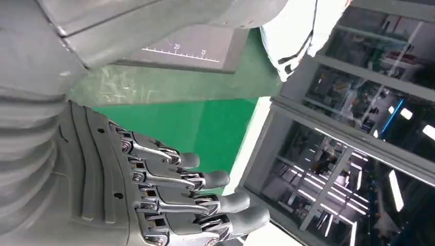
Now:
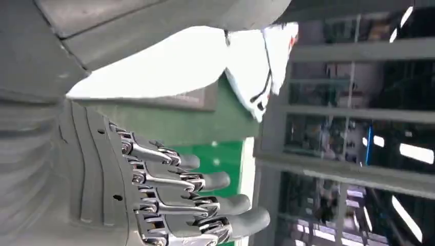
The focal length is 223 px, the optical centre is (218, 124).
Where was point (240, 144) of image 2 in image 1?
[256, 100]
